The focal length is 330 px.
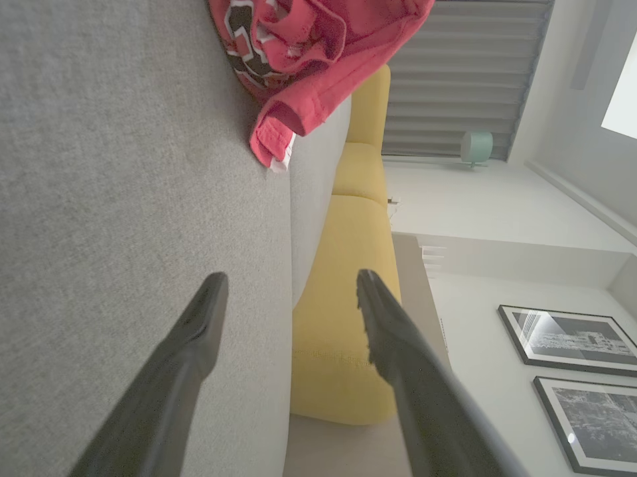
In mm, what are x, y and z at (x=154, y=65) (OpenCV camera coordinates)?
(-73, -78, 140)

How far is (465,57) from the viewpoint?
10.807 ft

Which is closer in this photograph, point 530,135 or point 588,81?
point 588,81

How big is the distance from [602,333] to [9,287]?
2.355 meters

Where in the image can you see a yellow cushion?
(344, 311)

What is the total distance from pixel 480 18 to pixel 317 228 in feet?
10.868

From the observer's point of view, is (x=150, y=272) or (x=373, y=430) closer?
(x=150, y=272)

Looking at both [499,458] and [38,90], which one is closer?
[499,458]

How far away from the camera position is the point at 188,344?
7.4cm

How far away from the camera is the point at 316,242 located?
106.3 centimetres

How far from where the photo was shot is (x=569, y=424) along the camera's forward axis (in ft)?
4.208

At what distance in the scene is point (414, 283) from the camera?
1672 millimetres

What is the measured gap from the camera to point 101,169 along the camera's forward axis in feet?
0.392

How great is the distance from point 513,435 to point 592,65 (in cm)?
324.0

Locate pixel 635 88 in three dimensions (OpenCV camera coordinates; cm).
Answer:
(229.1, -108.9, 244.7)

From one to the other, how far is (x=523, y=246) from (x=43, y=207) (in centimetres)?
242.0

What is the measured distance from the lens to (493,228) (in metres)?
2.239

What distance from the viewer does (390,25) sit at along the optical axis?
0.188 meters
